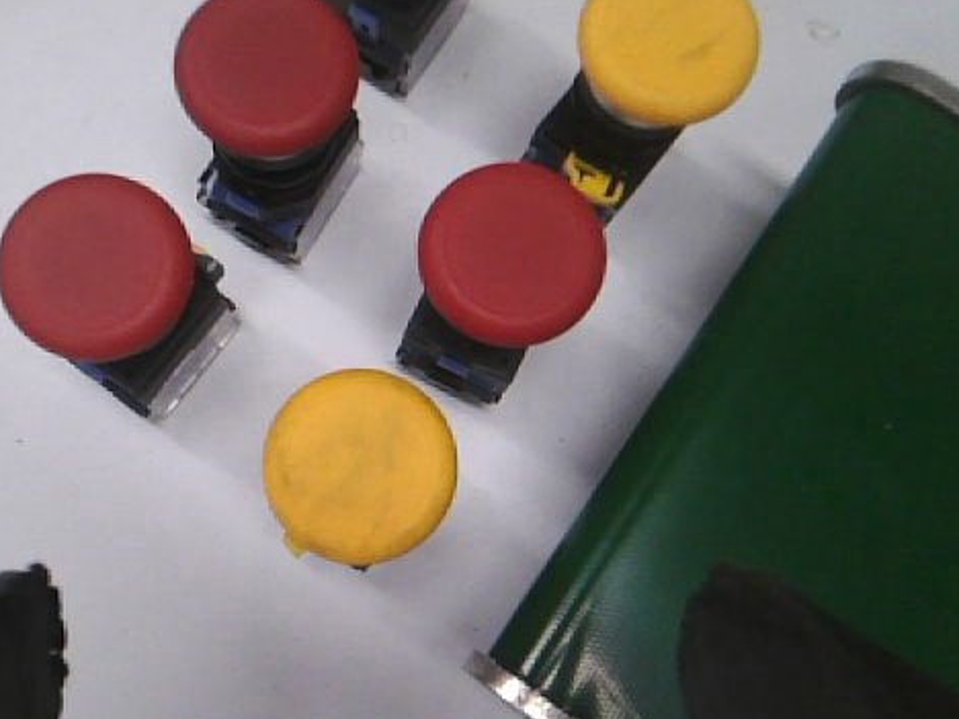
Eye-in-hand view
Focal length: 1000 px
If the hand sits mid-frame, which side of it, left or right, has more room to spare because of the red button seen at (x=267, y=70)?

right

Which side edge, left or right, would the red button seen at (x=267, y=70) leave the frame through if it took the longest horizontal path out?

right

